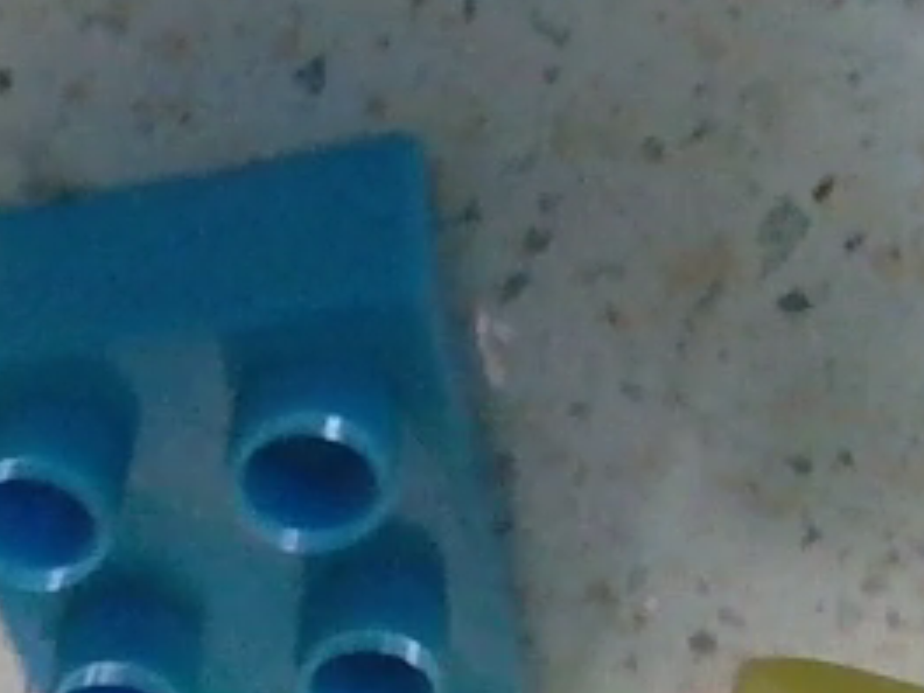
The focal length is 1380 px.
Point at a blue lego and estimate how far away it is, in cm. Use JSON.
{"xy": [187, 397], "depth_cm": 7.7}
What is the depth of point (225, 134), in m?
0.091
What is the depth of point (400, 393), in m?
0.076
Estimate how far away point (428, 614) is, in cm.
8.0
